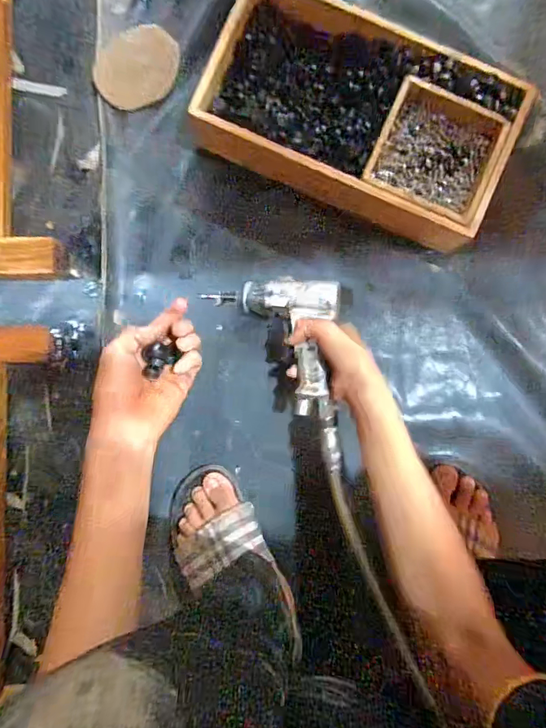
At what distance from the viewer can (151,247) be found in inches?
22.41

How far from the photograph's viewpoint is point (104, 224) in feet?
1.818

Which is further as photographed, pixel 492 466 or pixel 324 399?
pixel 492 466

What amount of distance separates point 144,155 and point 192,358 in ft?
1.073

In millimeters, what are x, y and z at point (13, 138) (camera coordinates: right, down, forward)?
(-342, -298, 561)

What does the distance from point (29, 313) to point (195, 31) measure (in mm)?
420

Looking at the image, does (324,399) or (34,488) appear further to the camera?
(34,488)

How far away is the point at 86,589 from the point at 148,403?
147mm

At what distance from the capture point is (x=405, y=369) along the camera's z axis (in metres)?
0.596

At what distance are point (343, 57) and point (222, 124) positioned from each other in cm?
17.4

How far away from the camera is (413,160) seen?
52.5 centimetres

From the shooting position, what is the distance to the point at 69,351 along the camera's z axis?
584 millimetres

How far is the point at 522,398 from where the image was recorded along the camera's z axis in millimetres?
579

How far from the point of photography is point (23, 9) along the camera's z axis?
571 mm

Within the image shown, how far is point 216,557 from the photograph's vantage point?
1.689ft

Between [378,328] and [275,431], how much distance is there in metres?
0.202

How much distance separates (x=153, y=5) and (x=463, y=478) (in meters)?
0.753

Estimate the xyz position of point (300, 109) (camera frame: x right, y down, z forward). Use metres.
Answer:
(0.034, -0.324, 0.534)

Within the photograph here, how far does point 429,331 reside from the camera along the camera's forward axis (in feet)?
1.927

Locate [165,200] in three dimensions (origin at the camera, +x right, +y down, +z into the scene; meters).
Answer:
(-0.145, -0.220, 0.570)

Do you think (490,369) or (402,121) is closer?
(402,121)
